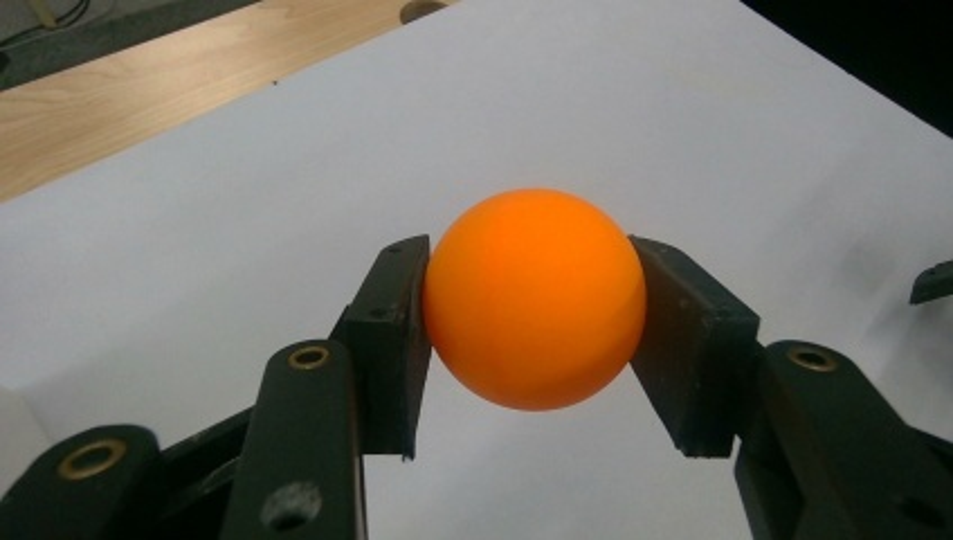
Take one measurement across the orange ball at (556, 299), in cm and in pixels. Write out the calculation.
Real size ≈ 4.0 cm
Edges: (423, 299), (643, 299)
Apparent size = 643 − 423 = 220 px
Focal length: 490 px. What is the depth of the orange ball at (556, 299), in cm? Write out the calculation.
Distance from the camera = focal length × real size / apparent size = 490 × 4.0 / 220 = 8.9 cm
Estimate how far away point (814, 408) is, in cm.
6.1
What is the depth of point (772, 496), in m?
0.067
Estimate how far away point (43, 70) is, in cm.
118.9
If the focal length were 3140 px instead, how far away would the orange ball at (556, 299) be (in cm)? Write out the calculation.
Distance from the camera = focal length × real size / apparent size = 3140 × 4.0 / 220 = 57.1 cm
